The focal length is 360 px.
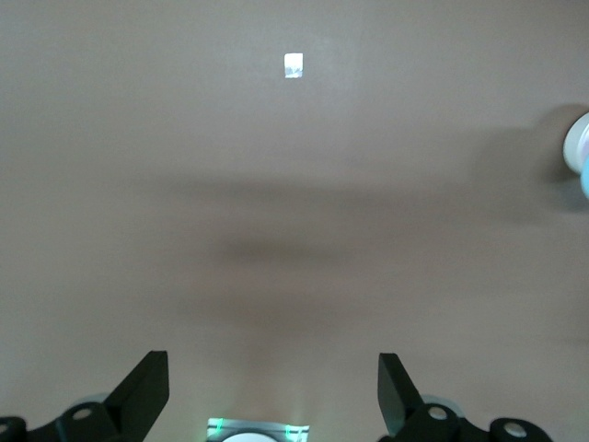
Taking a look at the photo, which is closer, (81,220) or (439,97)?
(439,97)

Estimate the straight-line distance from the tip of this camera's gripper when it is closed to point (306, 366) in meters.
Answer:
0.54

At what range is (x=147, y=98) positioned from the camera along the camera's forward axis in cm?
51.5

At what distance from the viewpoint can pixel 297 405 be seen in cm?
69.3

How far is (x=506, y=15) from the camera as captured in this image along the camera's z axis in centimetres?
48.6

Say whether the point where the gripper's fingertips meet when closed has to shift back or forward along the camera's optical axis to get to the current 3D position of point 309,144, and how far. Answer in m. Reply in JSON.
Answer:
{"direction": "forward", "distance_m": 0.374}

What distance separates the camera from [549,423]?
717 millimetres

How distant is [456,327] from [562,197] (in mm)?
279

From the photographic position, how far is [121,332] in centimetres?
63.6

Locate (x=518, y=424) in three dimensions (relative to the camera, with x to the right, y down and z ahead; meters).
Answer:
(0.060, 0.054, 0.095)

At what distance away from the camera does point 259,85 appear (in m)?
0.51

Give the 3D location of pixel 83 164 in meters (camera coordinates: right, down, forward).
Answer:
(-0.328, -0.093, 0.542)

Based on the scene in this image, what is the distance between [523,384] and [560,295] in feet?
0.64

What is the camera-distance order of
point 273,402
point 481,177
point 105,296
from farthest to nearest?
1. point 273,402
2. point 105,296
3. point 481,177

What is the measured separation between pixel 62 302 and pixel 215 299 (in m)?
0.27

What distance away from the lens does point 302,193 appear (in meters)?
0.56

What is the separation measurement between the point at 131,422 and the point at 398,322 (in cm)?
58.0

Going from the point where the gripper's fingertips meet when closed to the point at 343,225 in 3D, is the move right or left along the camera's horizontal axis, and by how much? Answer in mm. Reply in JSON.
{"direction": "right", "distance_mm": 85}

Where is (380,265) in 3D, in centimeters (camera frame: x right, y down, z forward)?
(14.0, 6.8, 60.1)

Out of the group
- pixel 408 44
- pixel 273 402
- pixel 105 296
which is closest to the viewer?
pixel 408 44

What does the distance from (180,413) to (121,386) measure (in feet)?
2.23

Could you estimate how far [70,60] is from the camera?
19.57 inches

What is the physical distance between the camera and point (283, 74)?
50.7cm

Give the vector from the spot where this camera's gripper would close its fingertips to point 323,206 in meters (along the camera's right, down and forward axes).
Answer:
(0.052, -0.091, 0.404)

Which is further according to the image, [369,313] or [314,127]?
[369,313]

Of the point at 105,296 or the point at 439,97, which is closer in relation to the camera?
the point at 439,97

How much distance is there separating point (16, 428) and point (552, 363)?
828 millimetres
